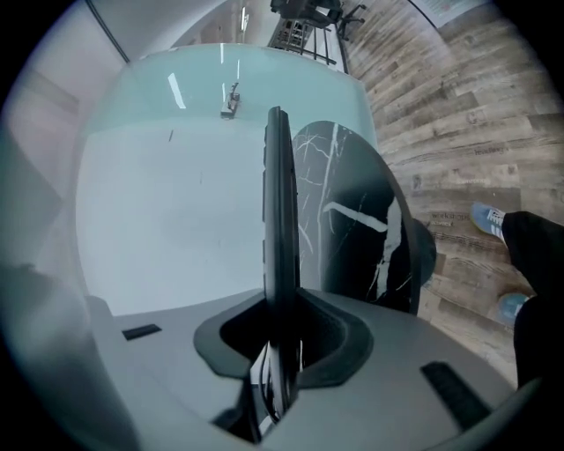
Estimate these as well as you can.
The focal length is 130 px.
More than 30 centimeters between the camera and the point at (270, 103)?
Yep
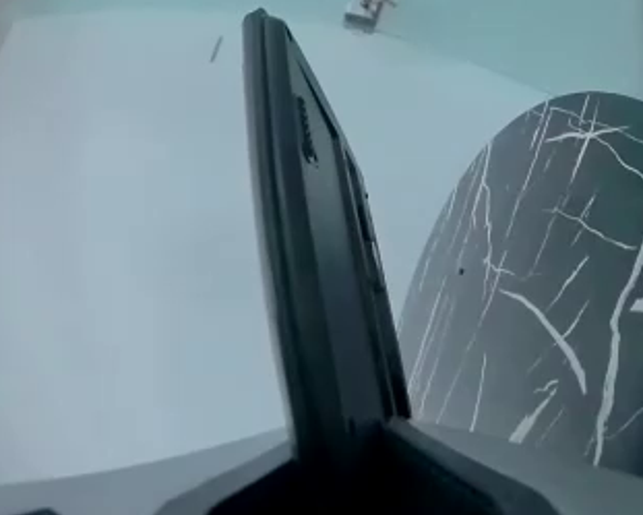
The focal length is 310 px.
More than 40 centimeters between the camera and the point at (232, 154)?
Yep
